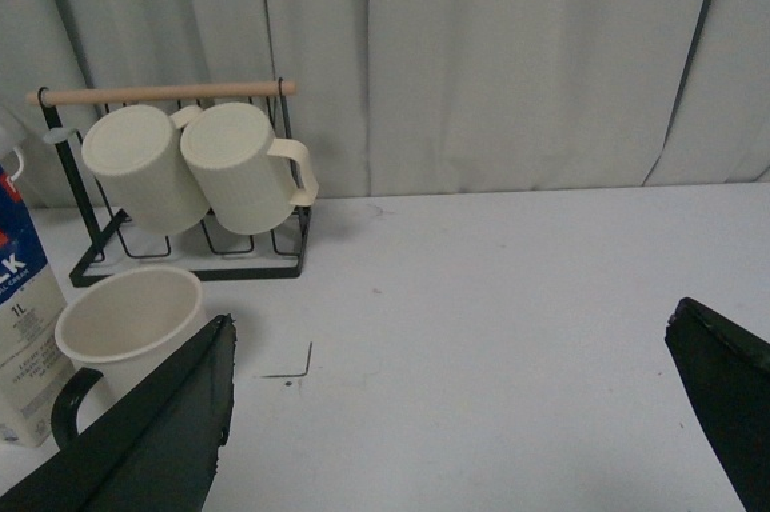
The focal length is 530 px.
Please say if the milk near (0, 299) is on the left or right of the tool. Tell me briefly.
Should be left.

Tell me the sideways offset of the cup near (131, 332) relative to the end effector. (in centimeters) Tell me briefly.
Approximately 20.4 cm to the left.

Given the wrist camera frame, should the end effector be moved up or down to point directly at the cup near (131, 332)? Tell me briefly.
Down from the camera's view.

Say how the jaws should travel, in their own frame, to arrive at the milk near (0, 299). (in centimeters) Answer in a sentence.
Move 24.3 cm to the left, 14.3 cm down and 16.9 cm forward.

